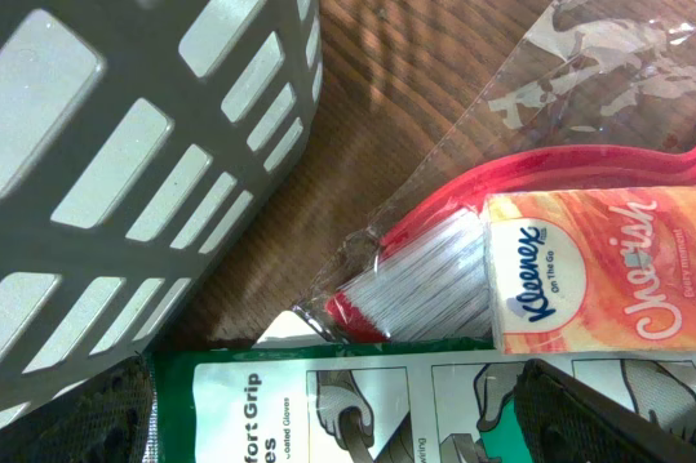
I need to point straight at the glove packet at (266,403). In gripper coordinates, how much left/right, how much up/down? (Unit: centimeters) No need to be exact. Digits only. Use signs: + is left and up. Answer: 3, -6
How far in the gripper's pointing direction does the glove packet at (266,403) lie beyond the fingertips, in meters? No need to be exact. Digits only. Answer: 0.05
